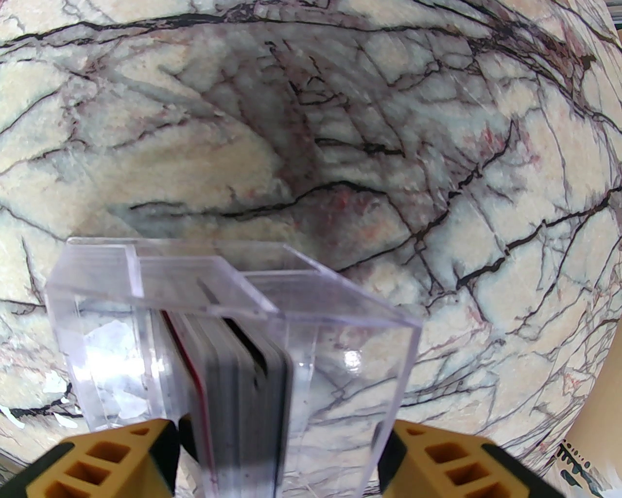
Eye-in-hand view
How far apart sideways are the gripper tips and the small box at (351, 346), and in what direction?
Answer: Best guess: 30 mm to the right.
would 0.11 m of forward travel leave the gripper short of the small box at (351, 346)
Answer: No.
